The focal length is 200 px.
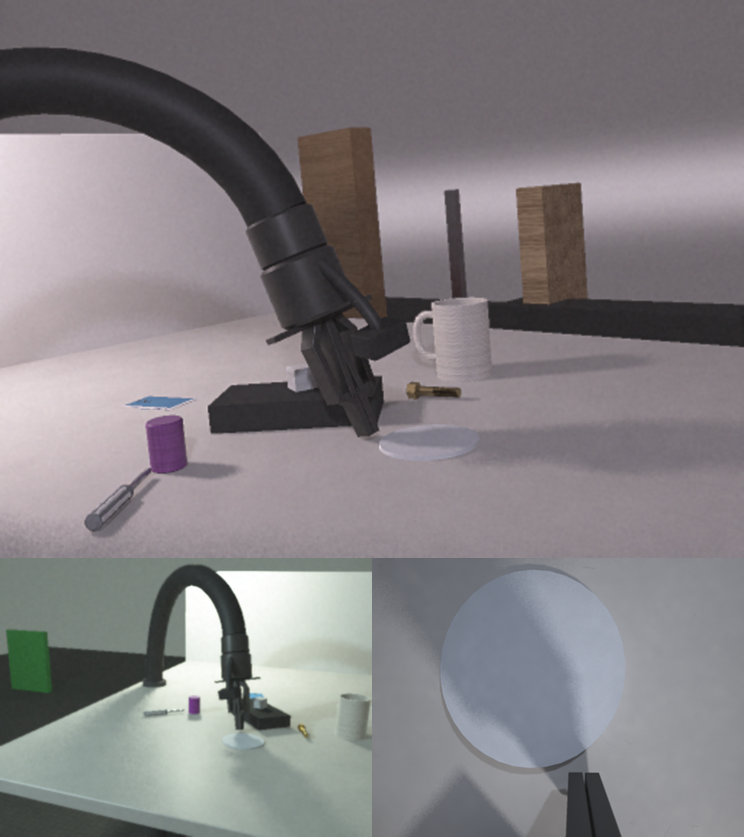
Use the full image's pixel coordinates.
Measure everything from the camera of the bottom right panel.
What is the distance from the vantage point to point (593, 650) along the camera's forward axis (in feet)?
0.304

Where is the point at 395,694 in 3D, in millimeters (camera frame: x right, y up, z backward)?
(-102, 2, -125)

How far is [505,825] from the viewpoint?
0.367 ft

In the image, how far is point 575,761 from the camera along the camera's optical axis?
0.332 ft

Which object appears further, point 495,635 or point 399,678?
point 399,678

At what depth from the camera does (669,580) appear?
0.288 ft

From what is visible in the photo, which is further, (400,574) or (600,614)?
(400,574)

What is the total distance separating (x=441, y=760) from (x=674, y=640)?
5.53 inches

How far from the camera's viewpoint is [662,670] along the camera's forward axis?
90 millimetres

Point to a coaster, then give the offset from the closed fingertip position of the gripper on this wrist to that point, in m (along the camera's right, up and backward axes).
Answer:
(532,668), offset (-0.024, 0.060, -0.005)

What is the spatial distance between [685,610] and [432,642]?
133 mm

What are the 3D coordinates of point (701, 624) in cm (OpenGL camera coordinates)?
(6.2, 3.2, -8.6)

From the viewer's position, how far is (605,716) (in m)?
0.093

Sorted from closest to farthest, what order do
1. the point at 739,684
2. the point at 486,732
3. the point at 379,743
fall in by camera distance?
the point at 739,684, the point at 486,732, the point at 379,743

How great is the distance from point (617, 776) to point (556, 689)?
5.2cm

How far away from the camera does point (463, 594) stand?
0.111 meters

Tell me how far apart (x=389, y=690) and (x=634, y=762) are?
0.493 feet

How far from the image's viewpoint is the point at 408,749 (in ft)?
0.409
